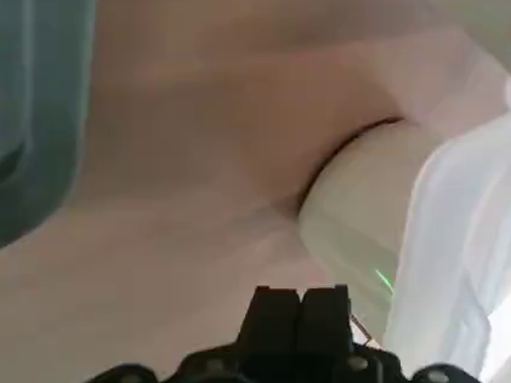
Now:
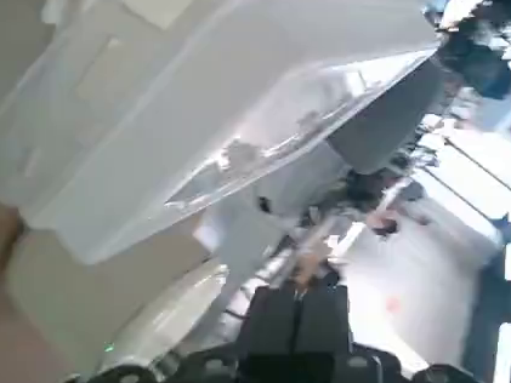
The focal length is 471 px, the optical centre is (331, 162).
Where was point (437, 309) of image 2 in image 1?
out of view
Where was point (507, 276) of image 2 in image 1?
out of view
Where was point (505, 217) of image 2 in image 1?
out of view
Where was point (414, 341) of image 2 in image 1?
out of view
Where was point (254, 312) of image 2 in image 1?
on the gripper
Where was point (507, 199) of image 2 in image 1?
out of view
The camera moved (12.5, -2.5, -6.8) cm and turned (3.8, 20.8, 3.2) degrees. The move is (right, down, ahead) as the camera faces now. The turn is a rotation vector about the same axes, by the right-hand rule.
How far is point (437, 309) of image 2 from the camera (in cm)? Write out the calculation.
In image 1: out of view, so can't triangulate
Estimated depth ≈ 585.5 cm
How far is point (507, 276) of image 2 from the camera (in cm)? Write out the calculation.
In image 1: out of view, so can't triangulate
Estimated depth ≈ 628.8 cm
